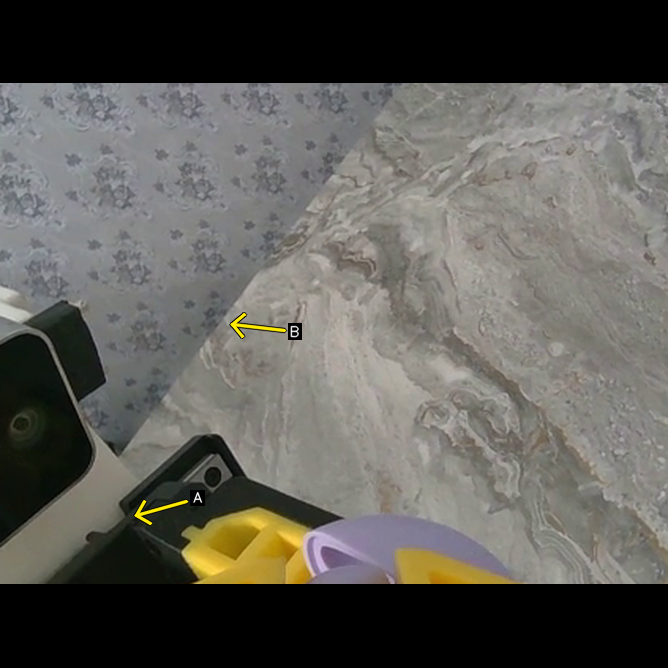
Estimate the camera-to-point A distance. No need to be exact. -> Around 15 centimeters.
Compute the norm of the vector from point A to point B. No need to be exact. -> About 52 centimeters apart.
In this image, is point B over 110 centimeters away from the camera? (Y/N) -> N
